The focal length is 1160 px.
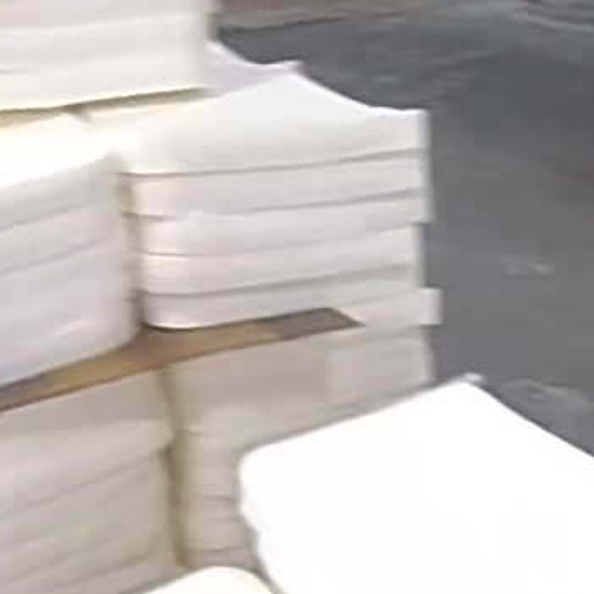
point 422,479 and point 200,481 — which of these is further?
point 200,481

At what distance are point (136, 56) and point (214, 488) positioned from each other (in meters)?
0.68

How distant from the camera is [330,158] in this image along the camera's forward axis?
1.66 m

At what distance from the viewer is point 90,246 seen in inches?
61.97

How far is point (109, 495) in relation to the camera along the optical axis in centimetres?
170.9

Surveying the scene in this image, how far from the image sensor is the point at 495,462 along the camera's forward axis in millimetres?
1426

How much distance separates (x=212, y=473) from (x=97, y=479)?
172 mm

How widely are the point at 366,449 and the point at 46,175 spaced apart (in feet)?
1.81

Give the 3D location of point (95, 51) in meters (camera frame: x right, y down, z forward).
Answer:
(-0.311, -0.378, 1.792)

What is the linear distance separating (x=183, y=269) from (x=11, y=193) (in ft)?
0.87

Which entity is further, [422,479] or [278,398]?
[278,398]

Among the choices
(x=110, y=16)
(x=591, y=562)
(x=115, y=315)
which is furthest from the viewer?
(x=110, y=16)

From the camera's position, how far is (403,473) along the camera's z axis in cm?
141.7

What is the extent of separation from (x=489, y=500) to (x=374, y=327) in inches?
17.45

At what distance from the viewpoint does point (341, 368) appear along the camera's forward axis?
68.25 inches

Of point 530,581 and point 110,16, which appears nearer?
point 530,581

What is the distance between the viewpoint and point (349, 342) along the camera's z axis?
5.697ft

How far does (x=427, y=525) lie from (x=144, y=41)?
891mm

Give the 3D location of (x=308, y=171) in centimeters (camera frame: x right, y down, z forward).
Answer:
(1.5, -17.5, 165.1)

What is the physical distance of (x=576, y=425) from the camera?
2.89m

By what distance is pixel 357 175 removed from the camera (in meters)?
1.67

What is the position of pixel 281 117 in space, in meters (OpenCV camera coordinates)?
(-0.023, -0.248, 1.631)

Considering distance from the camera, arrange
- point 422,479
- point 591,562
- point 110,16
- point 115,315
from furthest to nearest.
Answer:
point 110,16 → point 115,315 → point 422,479 → point 591,562
